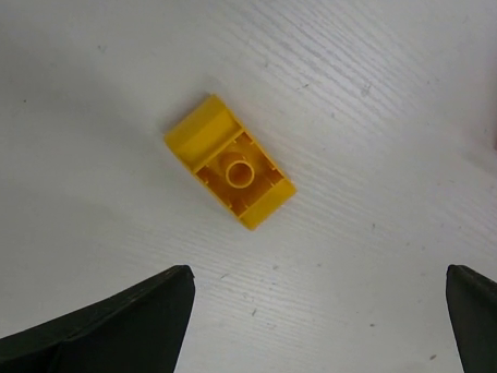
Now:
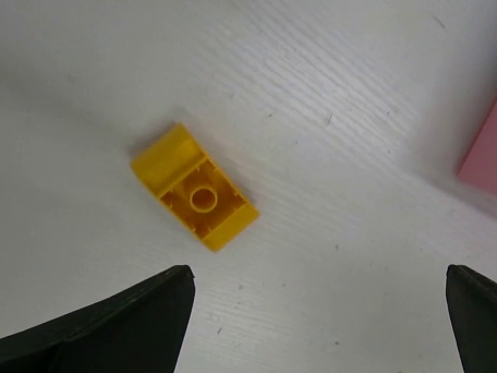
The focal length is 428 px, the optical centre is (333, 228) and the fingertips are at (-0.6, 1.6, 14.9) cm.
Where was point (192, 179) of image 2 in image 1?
[228, 153]
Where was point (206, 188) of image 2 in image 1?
[243, 162]
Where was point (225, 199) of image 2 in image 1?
[262, 173]
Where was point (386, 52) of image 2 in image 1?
[427, 17]
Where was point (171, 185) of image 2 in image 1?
[207, 160]
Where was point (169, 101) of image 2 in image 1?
[202, 72]
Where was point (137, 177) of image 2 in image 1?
[172, 151]
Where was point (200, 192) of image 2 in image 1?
[236, 166]
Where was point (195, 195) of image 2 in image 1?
[231, 170]
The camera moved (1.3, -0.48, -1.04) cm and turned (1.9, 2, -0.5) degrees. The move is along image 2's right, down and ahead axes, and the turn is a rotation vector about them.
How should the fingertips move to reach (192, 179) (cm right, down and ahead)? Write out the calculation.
Match in image 1: (228, 153)
Lens distortion: small
Corrected for the turn = (228, 153) rotated by (-1.9, -2, 0.5) degrees = (213, 166)
Parallax in x = 213 - 192 = 21 px
Pixels from centre = 213 - 333 = -120 px
Depth = (focal length * move right - pixels from centre * move ahead) / parallax = (428 * 1.3 - (-120) * (-1.04)) / 21 = (556.4 - 124.8) / 21 = 431.6 / 21 = 20.6 cm
Right of the camera = (x - centre x) * depth / focal length = (192 - 333) * 20.6 / 428 = -6.8 cm
Down from the camera = (y - centre y) * depth / focal length = (179 - 228) * 20.6 / 428 = -2.4 cm
From the fingertips = (right, down, depth) - fingertips = (-6.8, -2.4, 20.6) - (-0.6, 1.6, 14.9) = (-6.2, -4.0, 5.7) cm
Between the fingers? no
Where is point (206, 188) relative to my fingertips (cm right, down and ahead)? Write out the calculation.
Match in image 1: (243, 162)
Lens distortion: small
Corrected for the turn = (243, 162) rotated by (-1.9, -2, 0.5) degrees = (228, 175)
Parallax in x = 228 - 206 = 22 px
Pixels from centre = 228 - 333 = -105 px
Depth = (focal length * move right - pixels from centre * move ahead) / parallax = (428 * 1.3 - (-105) * (-1.04)) / 22 = (556.4 - 109.2) / 22 = 447.2 / 22 = 20.3 cm
Right of the camera = (x - centre x) * depth / focal length = (206 - 333) * 20.3 / 428 = -6.0 cm
Down from the camera = (y - centre y) * depth / focal length = (188 - 228) * 20.3 / 428 = -1.9 cm
From the fingertips = (right, down, depth) - fingertips = (-6.0, -1.9, 20.3) - (-0.6, 1.6, 14.9) = (-5.4, -3.5, 5.4) cm
Between the fingers? no
